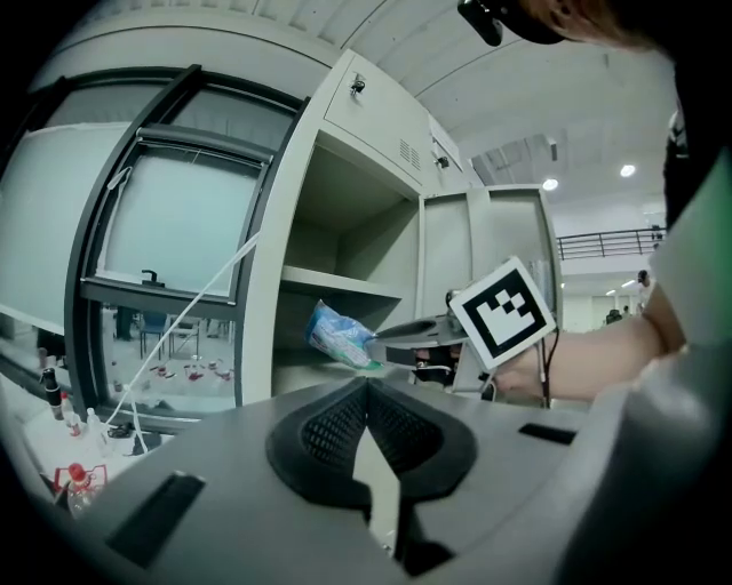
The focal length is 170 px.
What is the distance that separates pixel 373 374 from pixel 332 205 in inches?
18.01

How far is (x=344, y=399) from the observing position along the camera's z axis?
80mm

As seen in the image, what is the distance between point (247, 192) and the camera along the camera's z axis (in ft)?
2.448

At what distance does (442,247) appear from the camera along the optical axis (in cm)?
31.9

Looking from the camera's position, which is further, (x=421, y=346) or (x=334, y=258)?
(x=334, y=258)

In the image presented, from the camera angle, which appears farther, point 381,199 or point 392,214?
point 392,214

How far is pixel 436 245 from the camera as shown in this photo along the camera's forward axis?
327mm

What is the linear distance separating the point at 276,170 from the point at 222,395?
1.377m

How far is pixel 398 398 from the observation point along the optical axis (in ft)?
0.265

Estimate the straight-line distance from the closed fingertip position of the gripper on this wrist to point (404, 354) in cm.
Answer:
7.0

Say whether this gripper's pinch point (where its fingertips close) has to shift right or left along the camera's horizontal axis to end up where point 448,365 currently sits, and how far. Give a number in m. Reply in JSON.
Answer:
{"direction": "right", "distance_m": 0.075}

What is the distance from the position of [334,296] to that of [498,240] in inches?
20.86

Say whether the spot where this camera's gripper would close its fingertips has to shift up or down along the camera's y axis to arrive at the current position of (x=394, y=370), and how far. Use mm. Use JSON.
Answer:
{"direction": "down", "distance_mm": 122}

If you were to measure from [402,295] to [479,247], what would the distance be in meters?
0.185

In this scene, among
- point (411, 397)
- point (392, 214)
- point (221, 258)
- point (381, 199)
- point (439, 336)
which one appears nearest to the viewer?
point (411, 397)

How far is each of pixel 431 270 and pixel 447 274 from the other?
0.033 metres

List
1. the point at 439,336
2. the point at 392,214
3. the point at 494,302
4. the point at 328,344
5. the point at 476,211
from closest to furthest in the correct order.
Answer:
1. the point at 494,302
2. the point at 439,336
3. the point at 328,344
4. the point at 476,211
5. the point at 392,214

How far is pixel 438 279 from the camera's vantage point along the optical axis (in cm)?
31.7

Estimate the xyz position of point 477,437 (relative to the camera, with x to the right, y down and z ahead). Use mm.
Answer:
(38, 49, 42)

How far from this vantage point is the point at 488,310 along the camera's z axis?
0.373 ft

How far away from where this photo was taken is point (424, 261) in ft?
1.102

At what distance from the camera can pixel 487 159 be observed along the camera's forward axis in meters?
3.092

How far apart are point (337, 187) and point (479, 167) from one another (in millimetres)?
4937

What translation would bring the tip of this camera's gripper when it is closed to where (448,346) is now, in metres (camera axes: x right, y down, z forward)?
(0.072, -0.001, 0.043)

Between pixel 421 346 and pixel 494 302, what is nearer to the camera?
pixel 494 302

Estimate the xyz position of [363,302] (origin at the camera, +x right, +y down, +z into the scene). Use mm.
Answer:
(-8, 27, 493)

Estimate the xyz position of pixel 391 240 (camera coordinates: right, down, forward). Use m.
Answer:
(0.066, -0.135, 0.431)
